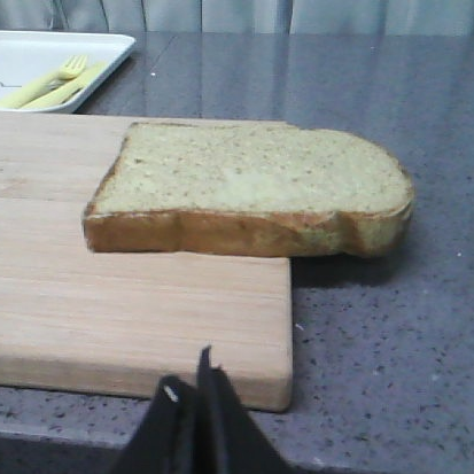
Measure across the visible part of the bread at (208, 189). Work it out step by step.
True size ≈ 14.2 cm
Edges: (98, 189), (412, 189)
Apparent size = 412 - 98 = 314 px
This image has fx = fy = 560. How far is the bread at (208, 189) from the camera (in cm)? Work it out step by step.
Distance from the camera = focal length × true size / apparent size = 560 × 14.2 / 314 = 25.3 cm
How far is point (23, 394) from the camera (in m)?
0.20
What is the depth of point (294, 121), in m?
0.43
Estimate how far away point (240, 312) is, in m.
0.21
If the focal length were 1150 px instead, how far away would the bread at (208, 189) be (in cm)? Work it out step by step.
Distance from the camera = focal length × true size / apparent size = 1150 × 14.2 / 314 = 52.0 cm
